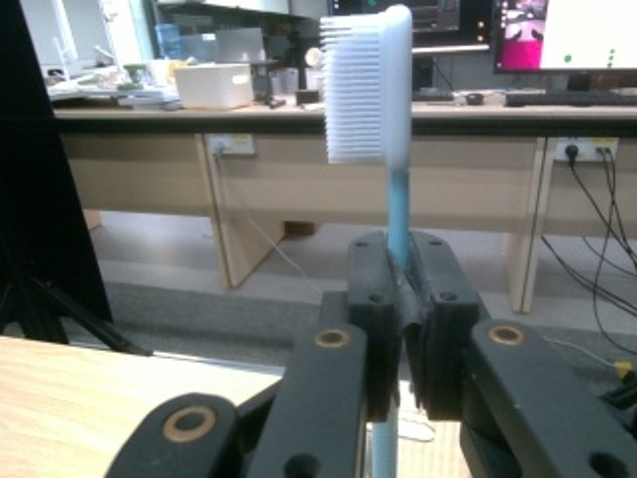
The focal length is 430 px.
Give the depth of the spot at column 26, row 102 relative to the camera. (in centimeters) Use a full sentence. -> The spot at column 26, row 102 appears at a camera distance of 125.4 centimeters.
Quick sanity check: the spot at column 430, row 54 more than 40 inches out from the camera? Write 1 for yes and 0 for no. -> 1
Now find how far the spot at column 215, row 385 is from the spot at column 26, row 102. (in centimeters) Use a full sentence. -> A string stretched from the spot at column 26, row 102 to the spot at column 215, row 385 would measure 117.8 centimeters.
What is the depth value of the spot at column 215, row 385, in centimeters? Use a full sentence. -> Along the camera's viewing axis, the spot at column 215, row 385 is 45.9 centimeters out.
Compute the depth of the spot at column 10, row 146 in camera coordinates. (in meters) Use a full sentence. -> Seen from the camera, the spot at column 10, row 146 lies at a depth of 1.328 meters.
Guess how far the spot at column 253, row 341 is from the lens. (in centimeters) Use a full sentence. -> The range from the camera to the spot at column 253, row 341 is 159.8 centimeters.
